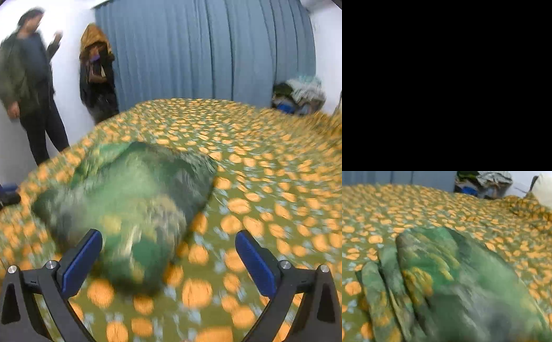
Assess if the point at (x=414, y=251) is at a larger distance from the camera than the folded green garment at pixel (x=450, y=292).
yes

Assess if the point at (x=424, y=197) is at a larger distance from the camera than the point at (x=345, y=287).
yes

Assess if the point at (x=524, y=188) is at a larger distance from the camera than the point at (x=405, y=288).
yes

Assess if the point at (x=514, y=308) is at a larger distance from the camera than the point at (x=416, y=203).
no

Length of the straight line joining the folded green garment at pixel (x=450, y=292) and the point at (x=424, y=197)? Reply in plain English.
The segment joining the folded green garment at pixel (x=450, y=292) and the point at (x=424, y=197) has a length of 1065 millimetres.

